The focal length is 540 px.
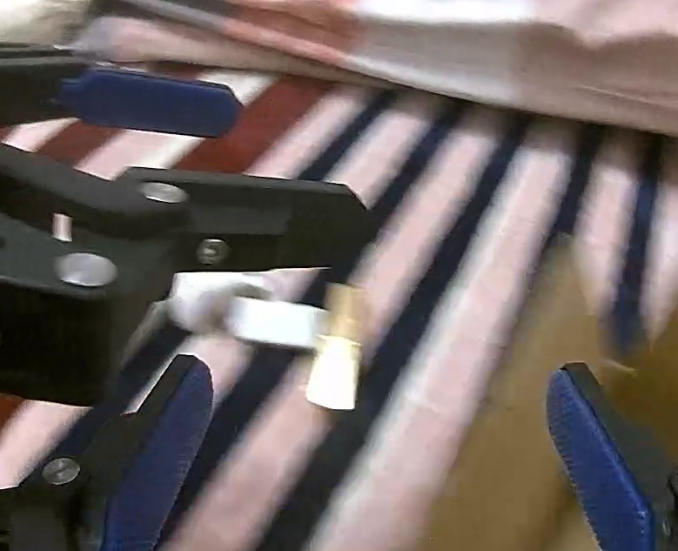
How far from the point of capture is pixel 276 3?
50.1 centimetres

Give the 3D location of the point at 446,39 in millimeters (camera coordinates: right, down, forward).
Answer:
(99, -218, 457)

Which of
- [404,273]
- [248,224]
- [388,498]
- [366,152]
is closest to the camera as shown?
[248,224]

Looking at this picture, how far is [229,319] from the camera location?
358 mm

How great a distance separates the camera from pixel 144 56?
0.565 metres

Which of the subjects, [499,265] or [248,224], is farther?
[499,265]

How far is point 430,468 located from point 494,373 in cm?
7.7

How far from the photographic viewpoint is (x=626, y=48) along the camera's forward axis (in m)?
0.387

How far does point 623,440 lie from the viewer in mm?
85

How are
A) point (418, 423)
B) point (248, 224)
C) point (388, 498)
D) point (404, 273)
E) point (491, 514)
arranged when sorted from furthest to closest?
point (404, 273) → point (418, 423) → point (388, 498) → point (491, 514) → point (248, 224)

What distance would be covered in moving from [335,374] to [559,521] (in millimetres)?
162

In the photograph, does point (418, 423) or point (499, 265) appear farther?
point (499, 265)

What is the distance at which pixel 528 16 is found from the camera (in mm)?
414

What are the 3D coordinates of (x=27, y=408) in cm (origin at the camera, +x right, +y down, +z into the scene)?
(-21.0, 9.4, 31.1)

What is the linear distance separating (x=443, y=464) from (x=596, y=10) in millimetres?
392

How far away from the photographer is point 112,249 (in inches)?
3.57

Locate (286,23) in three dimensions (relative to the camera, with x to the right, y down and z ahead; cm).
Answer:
(-5.7, -26.0, 51.2)

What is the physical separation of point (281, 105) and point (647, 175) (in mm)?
372

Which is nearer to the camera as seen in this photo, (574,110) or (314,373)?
(314,373)

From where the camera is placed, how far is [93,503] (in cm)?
7.3

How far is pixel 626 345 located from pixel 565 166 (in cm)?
19.7

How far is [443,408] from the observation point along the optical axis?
0.317 m

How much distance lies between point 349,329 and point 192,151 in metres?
0.239
